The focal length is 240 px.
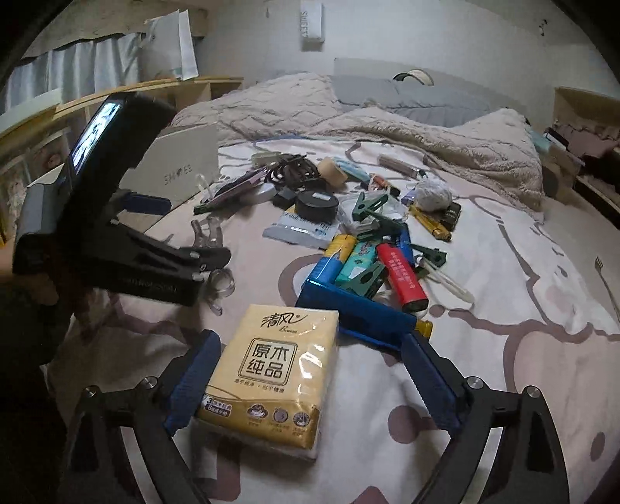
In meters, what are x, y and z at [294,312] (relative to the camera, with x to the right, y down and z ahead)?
(-0.009, 0.023, 0.120)

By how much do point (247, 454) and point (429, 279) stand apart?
0.18 metres

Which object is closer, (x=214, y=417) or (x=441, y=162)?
(x=214, y=417)

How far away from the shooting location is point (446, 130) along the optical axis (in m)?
0.48

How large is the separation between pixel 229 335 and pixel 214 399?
2.37 inches

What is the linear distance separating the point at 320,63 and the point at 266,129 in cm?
76.8

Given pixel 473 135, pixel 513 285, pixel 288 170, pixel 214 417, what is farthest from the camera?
pixel 473 135

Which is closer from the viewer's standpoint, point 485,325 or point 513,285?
point 485,325

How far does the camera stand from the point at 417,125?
0.54m

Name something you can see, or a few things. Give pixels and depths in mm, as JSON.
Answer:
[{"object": "bedsheet", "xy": [503, 349], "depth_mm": 117}]

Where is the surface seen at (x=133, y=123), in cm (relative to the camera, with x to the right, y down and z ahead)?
(-8.2, -6.5, 7.1)

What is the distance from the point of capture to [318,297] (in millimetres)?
145

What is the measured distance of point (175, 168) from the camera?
0.954 feet

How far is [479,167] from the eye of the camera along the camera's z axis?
15.56 inches

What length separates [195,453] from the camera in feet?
0.26

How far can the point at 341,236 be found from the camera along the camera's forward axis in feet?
0.73

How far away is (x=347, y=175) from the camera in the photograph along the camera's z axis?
36.8 centimetres

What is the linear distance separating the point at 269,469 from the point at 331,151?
0.56 meters
